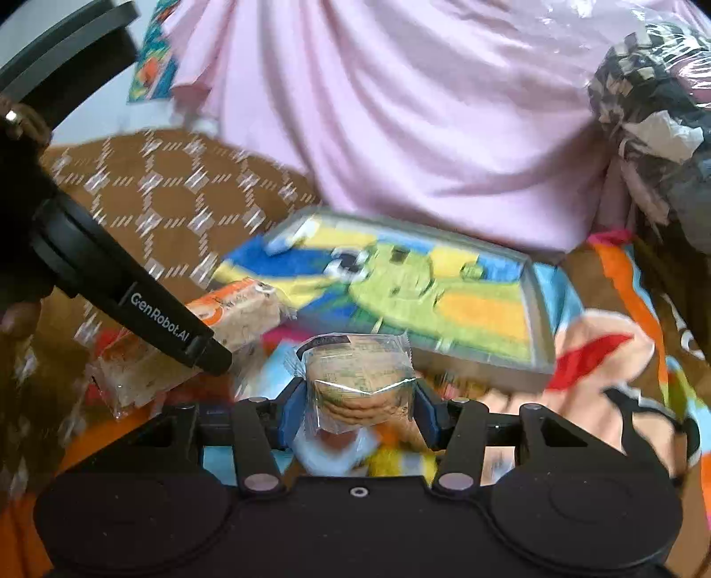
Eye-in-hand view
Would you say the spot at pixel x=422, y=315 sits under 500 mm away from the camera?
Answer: yes
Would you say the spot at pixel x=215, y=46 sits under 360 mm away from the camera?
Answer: no
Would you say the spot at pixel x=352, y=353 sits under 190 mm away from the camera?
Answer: yes
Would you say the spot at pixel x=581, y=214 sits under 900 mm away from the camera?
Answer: yes
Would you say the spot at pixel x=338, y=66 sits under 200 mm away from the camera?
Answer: no
